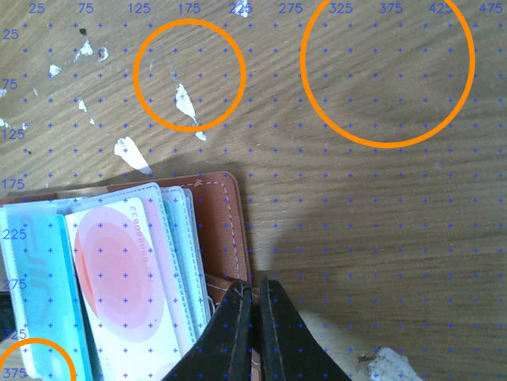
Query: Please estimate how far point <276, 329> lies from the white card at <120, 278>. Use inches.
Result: 2.9
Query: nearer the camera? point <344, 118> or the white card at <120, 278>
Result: point <344, 118>
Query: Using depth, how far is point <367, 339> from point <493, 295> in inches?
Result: 1.4
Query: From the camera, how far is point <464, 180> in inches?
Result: 2.9
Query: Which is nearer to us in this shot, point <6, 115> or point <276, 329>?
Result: point <276, 329>
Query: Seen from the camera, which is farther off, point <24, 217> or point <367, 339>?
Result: point <24, 217>
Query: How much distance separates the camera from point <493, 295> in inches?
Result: 2.9
